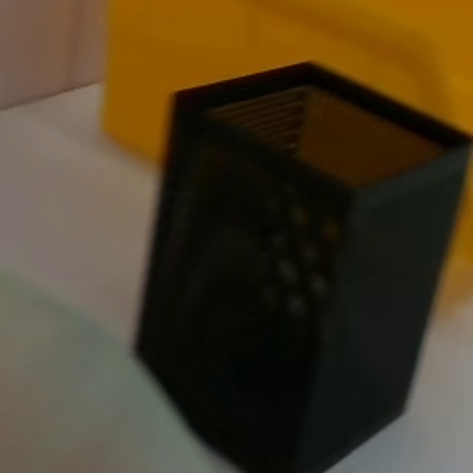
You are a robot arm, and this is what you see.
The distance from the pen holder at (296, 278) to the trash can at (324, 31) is 152 millimetres.
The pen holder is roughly 96 millimetres across.
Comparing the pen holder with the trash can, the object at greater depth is the trash can.
